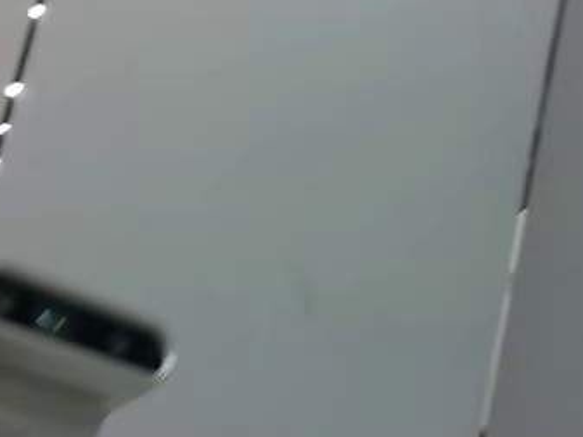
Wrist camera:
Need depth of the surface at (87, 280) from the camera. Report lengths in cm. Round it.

75 centimeters from the camera.

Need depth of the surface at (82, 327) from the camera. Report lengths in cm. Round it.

34 centimeters from the camera.

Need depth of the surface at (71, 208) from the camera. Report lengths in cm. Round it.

75 centimeters from the camera.

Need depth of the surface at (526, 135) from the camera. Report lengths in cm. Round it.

89 centimeters from the camera.

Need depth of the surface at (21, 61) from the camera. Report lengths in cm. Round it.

75 centimeters from the camera.

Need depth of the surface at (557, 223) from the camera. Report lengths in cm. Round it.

84 centimeters from the camera.

